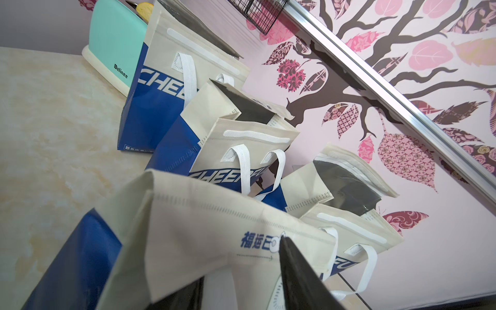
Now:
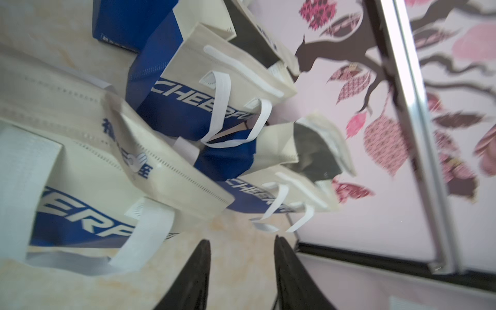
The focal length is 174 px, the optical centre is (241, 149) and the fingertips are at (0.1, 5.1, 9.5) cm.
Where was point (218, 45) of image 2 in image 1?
[233, 127]
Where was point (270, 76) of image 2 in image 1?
[275, 130]
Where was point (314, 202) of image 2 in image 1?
[370, 240]
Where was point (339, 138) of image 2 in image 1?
[361, 163]
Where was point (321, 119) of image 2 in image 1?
[336, 149]
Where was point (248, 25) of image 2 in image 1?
[247, 101]
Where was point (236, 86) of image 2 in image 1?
[252, 150]
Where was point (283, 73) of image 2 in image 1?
[282, 123]
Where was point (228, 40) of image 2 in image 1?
[236, 119]
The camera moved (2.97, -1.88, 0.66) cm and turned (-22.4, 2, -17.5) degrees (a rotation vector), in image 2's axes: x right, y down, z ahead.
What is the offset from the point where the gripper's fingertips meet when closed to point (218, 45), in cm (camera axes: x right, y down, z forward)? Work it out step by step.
In image 1: (233, 127)
Lens distortion: small
With the camera's turn undone = (233, 127) rotated by (22.4, -2, 17.5) degrees = (245, 48)
Parallax in x = 245 - 218 = 27 px
Pixels from centre = 245 - 241 = 4 px
Depth = (focal length × move right - pixels from centre × move ahead) / parallax = (174 × 2.97 - 4 × 0.66) / 27 = (516.78 - 2.64) / 27 = 514.14 / 27 = 19.0 cm
Right of the camera ≈ -2.6 cm
Down from the camera ≈ -10.5 cm
From the fingertips = (right, down, depth) - fingertips = (-2.6, -10.5, 19.0) - (0.1, 5.1, 9.5) = (-2.7, -15.6, 9.5) cm
Would the fingertips close on that exact spot? no
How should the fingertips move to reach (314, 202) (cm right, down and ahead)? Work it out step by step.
In image 1: (370, 240)
Lens distortion: small, but non-square pixels can throw off triangulation
Depth ≈ 32.3 cm
Right of the camera ≈ 13.5 cm
Down from the camera ≈ 9.3 cm
From the fingertips = (right, down, depth) - fingertips = (13.5, 9.3, 32.3) - (0.1, 5.1, 9.5) = (13.4, 4.2, 22.8) cm
Would the fingertips close on that exact spot? no
